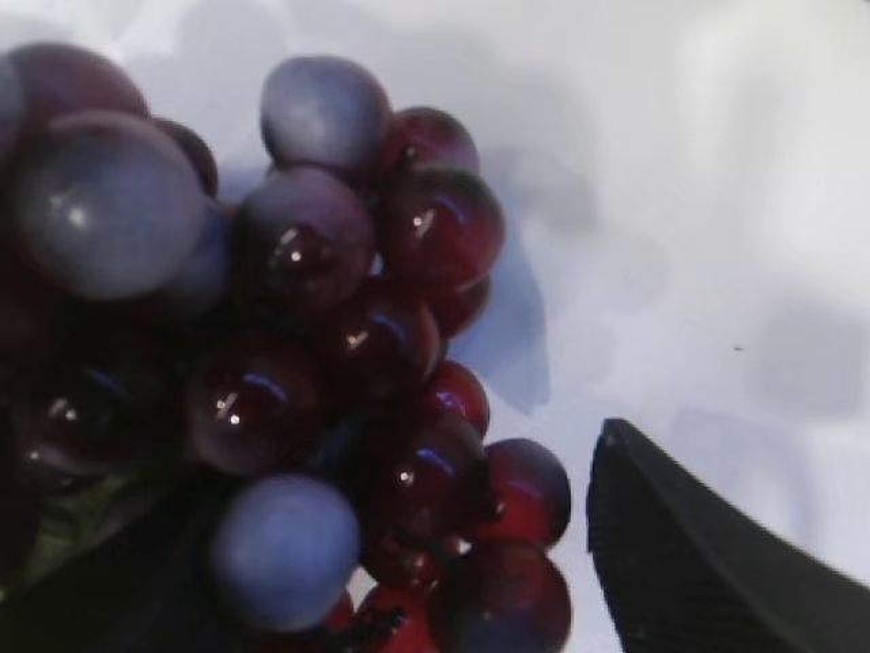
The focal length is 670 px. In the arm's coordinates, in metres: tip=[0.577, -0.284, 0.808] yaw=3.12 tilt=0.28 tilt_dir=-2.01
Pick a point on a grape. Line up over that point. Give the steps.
Grape: pixel (286, 547)
Spot straight below the gripper: (431, 440)
Gap right in the picture ≈ -0.022 m
Gap up in the picture ≈ 0.006 m, after correcting for the viewing angle (in raw pixels, the point is below the landing spot)
Picture right, in the arm's axes = (cos(yaw), sin(yaw)) = (cos(3.12), sin(3.12)) = (-1.000, 0.022)
Picture up, in the arm's axes = (-sin(yaw), cos(yaw)) = (-0.022, -1.000)
Move = gap right × picture right + gap up × picture up = -0.022 × (-1.000, 0.022) + 0.006 × (-0.022, -1.000) = (0.022, -0.006) m
New position = tip + move = (0.577, -0.284) + (0.022, -0.006) = (0.599, -0.290) m
Distance to move = √(0.022² + (-0.006)²) = 0.023 m
Already lined up (within 0.02 m)? 0.023 ≥ 0.02, so no
